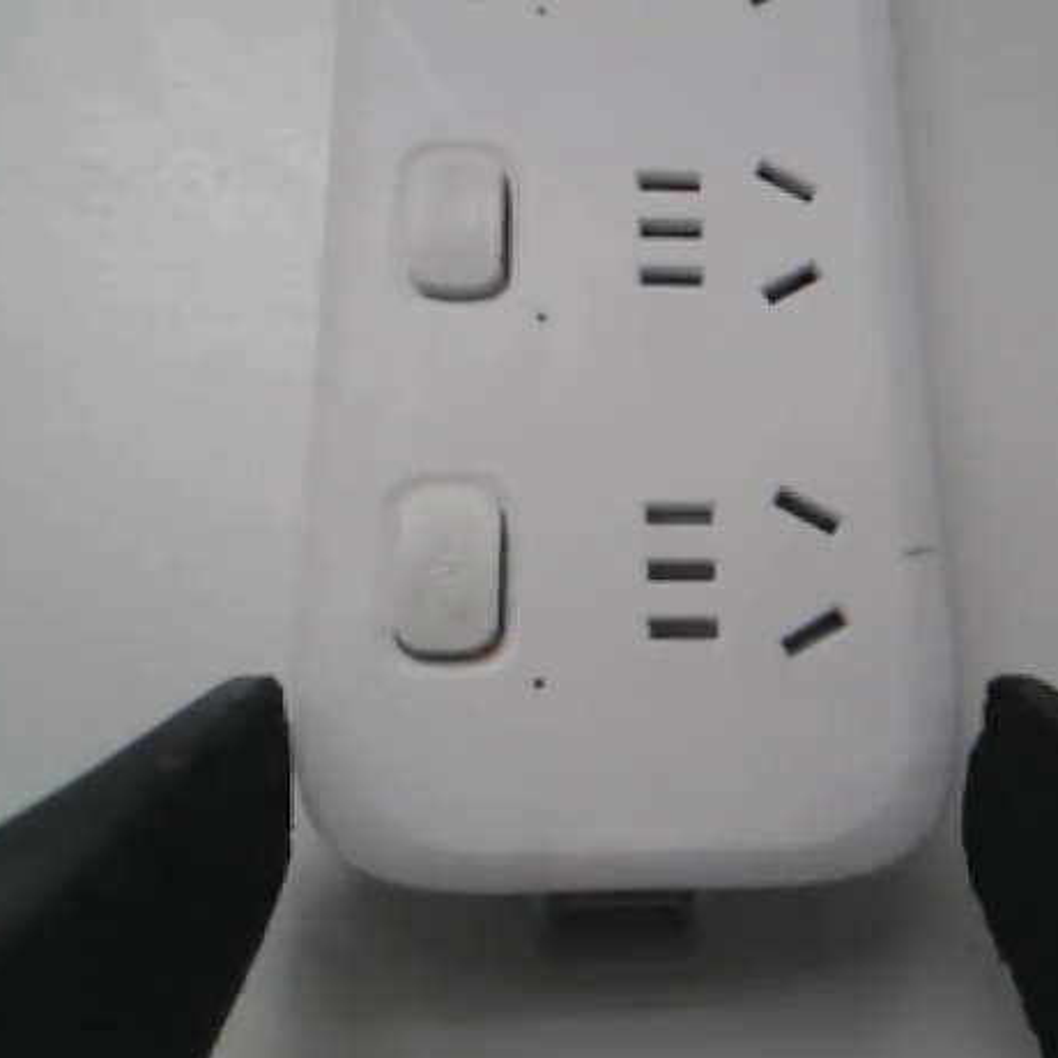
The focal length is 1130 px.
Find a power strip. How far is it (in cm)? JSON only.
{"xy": [624, 622], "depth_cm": 12.2}
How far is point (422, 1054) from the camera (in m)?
0.135
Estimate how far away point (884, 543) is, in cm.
12.8
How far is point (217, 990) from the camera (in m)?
0.101
